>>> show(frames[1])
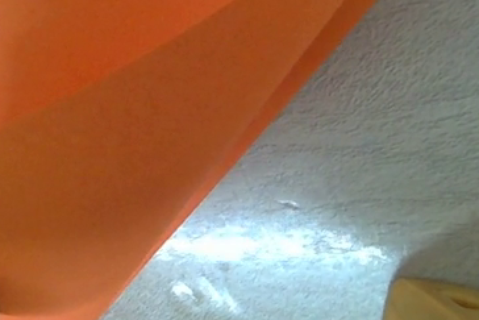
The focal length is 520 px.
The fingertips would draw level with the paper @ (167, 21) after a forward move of 1.4cm.
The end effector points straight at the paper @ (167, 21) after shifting 0.5cm left and 4.7cm up.
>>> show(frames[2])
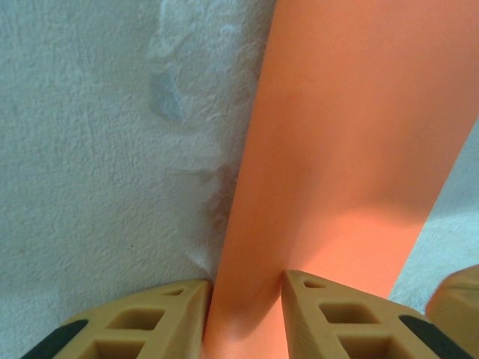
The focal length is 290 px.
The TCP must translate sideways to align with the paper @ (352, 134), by 3.2cm right.
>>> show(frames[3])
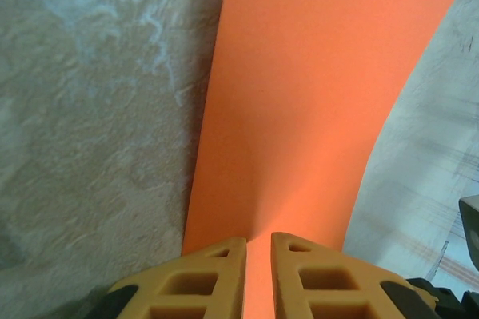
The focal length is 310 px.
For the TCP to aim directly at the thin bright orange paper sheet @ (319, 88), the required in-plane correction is 2.1cm right and 4.0cm up.
